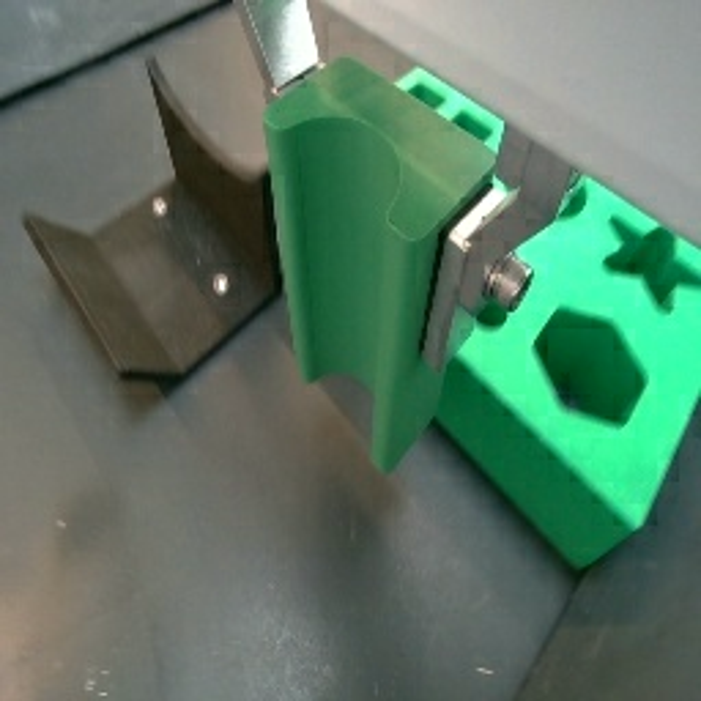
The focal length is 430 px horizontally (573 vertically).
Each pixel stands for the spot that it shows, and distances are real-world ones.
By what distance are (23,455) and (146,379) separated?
7.5 cm

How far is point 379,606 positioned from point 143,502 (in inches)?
4.96

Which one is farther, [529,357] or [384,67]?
[384,67]

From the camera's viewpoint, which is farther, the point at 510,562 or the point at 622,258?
the point at 622,258

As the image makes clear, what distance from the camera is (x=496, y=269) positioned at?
0.106m

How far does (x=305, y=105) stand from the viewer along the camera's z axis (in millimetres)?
133

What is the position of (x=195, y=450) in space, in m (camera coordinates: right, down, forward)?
(-0.080, 0.040, 0.234)

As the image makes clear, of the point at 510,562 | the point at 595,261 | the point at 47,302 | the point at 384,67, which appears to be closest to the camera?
the point at 510,562

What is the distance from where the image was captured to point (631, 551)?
197 millimetres

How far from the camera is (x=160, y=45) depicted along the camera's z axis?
0.422m

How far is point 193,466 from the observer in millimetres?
230

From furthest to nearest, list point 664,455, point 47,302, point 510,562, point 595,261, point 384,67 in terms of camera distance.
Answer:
point 384,67
point 47,302
point 595,261
point 510,562
point 664,455

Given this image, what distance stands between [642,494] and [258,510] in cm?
17.4

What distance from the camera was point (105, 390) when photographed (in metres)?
0.249

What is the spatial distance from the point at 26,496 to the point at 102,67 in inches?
12.70

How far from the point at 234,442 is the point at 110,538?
0.069 meters

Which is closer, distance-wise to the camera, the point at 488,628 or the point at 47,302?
the point at 488,628

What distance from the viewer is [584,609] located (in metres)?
0.191

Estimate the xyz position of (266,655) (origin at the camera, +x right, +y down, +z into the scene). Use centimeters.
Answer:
(-3.4, 10.2, 19.2)

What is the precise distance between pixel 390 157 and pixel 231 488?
0.158 meters

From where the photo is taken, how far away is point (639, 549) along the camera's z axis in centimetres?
19.5

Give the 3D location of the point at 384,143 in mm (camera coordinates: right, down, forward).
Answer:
(12, -46, 124)

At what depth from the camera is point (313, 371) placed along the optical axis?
0.199m
